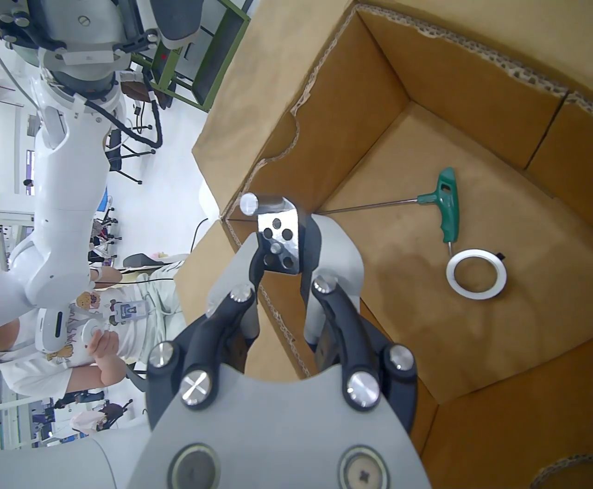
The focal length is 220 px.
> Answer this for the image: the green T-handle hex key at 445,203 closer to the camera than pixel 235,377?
No.
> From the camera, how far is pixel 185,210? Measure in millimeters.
1923mm.
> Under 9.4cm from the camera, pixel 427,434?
No.
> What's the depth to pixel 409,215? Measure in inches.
10.3in.
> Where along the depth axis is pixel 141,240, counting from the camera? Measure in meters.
2.622m.
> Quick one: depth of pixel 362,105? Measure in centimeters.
23.4cm.
